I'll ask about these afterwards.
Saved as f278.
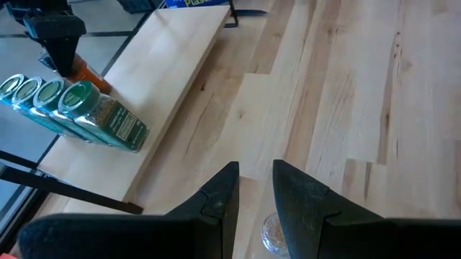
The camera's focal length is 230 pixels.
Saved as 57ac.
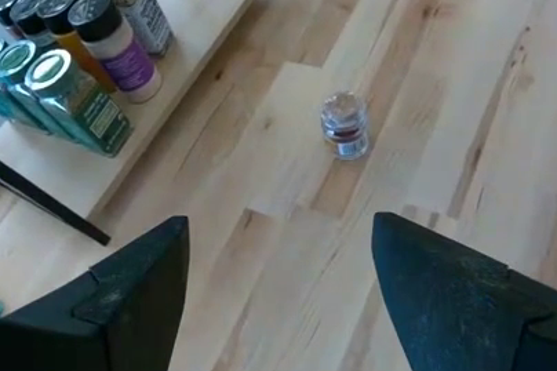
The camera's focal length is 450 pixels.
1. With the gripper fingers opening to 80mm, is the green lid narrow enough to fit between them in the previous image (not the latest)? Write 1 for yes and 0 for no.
1
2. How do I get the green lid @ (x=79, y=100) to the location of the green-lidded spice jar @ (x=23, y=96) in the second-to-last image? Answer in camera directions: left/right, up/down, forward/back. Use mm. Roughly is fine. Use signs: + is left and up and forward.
[96, 11, 39]
